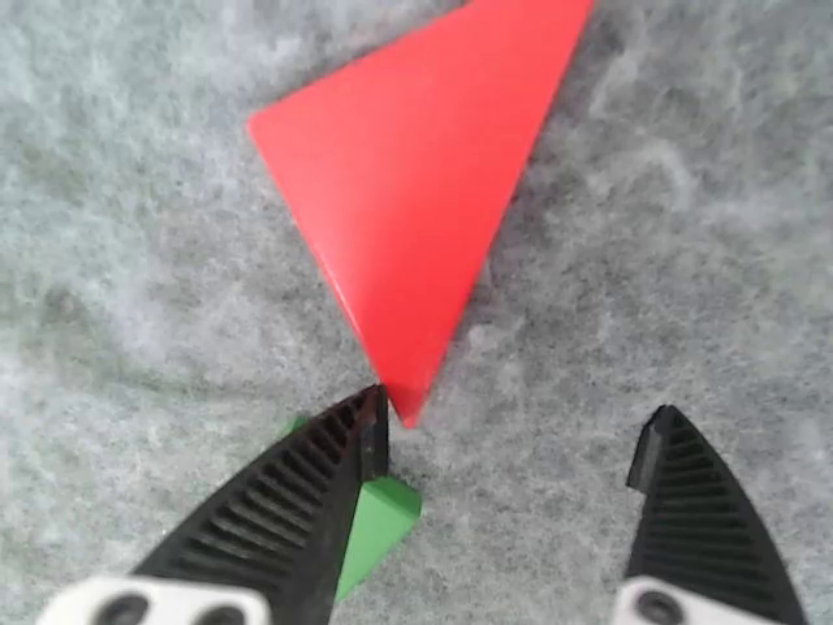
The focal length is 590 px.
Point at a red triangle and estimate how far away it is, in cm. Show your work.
Position in the image: (397, 155)
Endpoints: (259, 112), (501, 214)
Span in pixels = √((501 − 259)² + (214 − 112)²) = 263 px
Real span ≈ 4.7 cm
Depth = focal length × real span ÷ span in pixels = 590 × 4.7 ÷ 263 = 10.5 cm
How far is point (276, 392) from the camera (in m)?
0.133
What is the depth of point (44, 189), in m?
0.119
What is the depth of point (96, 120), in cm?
11.4
